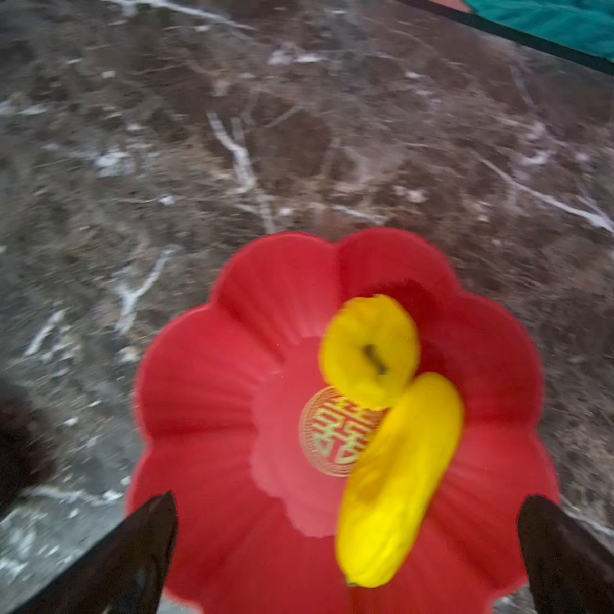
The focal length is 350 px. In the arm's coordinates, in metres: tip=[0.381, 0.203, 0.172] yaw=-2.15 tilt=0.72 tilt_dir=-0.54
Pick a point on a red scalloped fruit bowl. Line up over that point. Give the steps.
Red scalloped fruit bowl: pixel (231, 380)
Where the gripper would land: (348, 448)
Offset right in the picture ≈ -0.084 m
Offset up in the picture ≈ 0.044 m
Picture right, in the arm's axes = (cos(yaw), sin(yaw)) = (cos(-2.15), sin(-2.15)) = (-0.547, -0.837)
Picture up, in the arm's axes = (-sin(yaw), cos(yaw)) = (0.837, -0.547)
Move = offset right · picture right + offset up · picture up = -0.084 · (-0.547, -0.837) + 0.044 · (0.837, -0.547) = (0.083, 0.046) m
Goal = tip + move = (0.381, 0.203) + (0.083, 0.046) = (0.464, 0.249) m
Length of the move = √(0.083² + 0.046²) = 0.095 m
Lined up already (within 0.02 m)? 0.095 ≥ 0.02, so no
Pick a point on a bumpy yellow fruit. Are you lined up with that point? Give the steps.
Bumpy yellow fruit: pixel (397, 472)
Where the gripper would land: (348, 448)
Offset right in the picture ≈ 0.028 m
Offset up in the picture ≈ -0.006 m
Picture right, in the arm's axes = (cos(yaw), sin(yaw)) = (cos(-2.15), sin(-2.15)) = (-0.547, -0.837)
Picture up, in the arm's axes = (-sin(yaw), cos(yaw)) = (0.837, -0.547)
Move = offset right · picture right + offset up · picture up = 0.028 · (-0.547, -0.837) + (-0.006) · (0.837, -0.547) = (-0.020, -0.020) m
Goal = tip + move = (0.381, 0.203) + (-0.020, -0.020) = (0.361, 0.183) m
Length of the move = √((-0.020)² + (-0.020)²) = 0.028 m
Lined up (within 0.02 m)? 0.028 ≥ 0.02, so no
